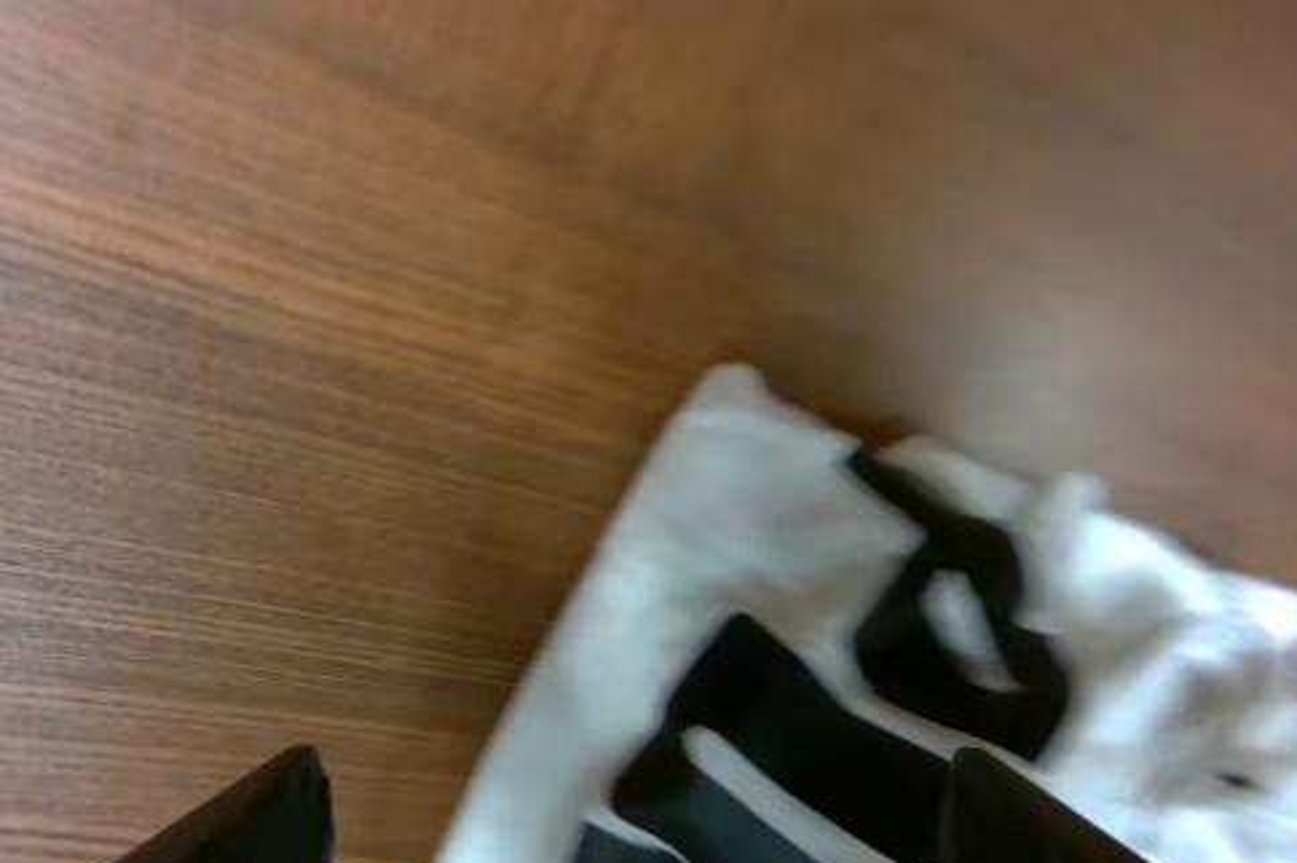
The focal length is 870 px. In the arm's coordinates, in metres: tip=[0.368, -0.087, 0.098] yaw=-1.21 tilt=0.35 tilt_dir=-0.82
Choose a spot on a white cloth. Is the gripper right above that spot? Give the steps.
White cloth: at (746, 534)
Going straight down, the gripper lands at: (480, 479)
Offset right in the picture: about 0.057 m
Offset up in the picture: about -0.012 m
Picture right, in the arm's axes = (cos(yaw), sin(yaw)) = (cos(-1.21), sin(-1.21)) = (0.353, -0.936)
Picture up, in the arm's axes = (-sin(yaw), cos(yaw)) = (0.936, 0.353)
Move = offset right * picture right + offset up * picture up = 0.057 * (0.353, -0.936) + (-0.012) * (0.936, 0.353) = (0.009, -0.058) m
Target = tip + move = (0.368, -0.087) + (0.009, -0.058) = (0.377, -0.145) m
Length of the move = sqrt(0.009^2 + (-0.058)^2) = 0.059 m
Lined up (within 0.02 m)? 0.059 >= 0.02, so no
